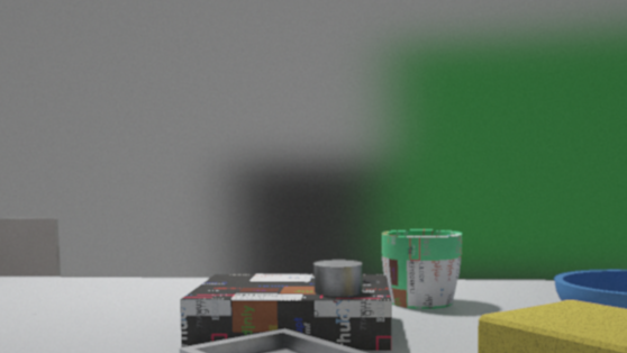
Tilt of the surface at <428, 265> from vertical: 5 deg
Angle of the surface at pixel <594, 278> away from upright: 9 deg
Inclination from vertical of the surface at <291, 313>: 0 deg
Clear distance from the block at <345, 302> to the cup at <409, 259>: 3 cm
